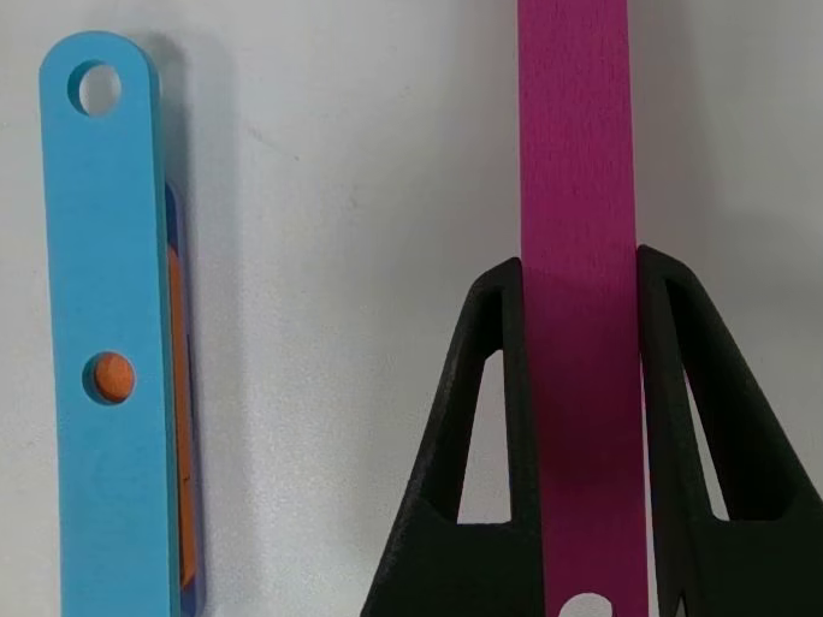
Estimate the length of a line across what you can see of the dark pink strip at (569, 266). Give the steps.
True size: about 1.8 cm
Endpoints: (521, 268), (635, 264)
Apparent size = sqrt((635 - 521)^2 + (268 - 264)^2) = 114 px
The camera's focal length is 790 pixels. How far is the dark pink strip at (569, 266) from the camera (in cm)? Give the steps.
Distance from the camera = focal length * true size / apparent size = 790 * 1.8 / 114 = 12.5 cm
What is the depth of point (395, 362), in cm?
14.3
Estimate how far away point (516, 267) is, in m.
0.13
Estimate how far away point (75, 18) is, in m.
0.15
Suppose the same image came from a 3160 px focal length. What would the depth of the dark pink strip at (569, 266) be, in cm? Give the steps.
Distance from the camera = focal length * true size / apparent size = 3160 * 1.8 / 114 = 49.9 cm
